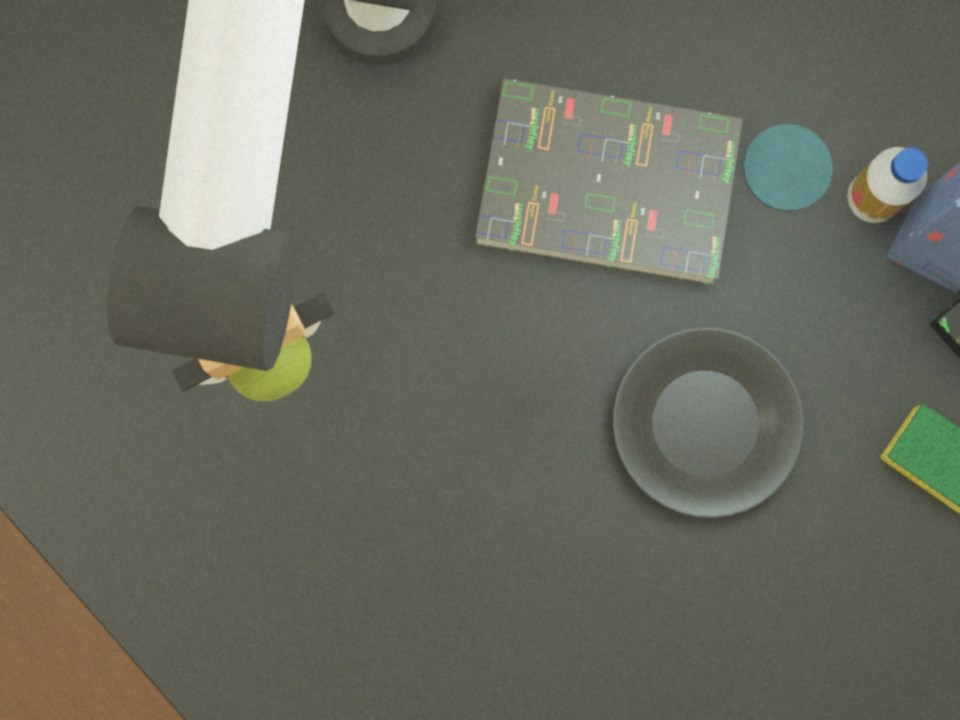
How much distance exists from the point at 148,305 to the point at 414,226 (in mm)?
606

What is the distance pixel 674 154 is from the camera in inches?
54.46

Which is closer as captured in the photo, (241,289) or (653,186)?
(241,289)

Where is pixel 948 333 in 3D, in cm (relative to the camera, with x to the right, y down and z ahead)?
(44.9, -2.5, 136.7)

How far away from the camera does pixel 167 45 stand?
1430 millimetres

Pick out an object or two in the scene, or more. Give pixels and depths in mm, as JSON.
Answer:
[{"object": "book", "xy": [609, 181], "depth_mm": 1379}, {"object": "plate", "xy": [708, 422], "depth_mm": 1376}]

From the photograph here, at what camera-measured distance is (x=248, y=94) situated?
2.675 feet

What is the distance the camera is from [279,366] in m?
1.076

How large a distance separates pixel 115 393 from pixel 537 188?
454 mm

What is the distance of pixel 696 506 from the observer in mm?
1351

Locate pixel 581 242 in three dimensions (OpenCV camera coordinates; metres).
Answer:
(0.098, -0.113, 1.371)

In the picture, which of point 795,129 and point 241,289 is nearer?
point 241,289

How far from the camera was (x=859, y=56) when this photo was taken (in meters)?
1.430

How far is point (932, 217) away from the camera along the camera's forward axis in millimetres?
1273

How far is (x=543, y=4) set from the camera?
4.712ft

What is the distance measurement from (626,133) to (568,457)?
0.319m

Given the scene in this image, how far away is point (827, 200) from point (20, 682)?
146.5cm
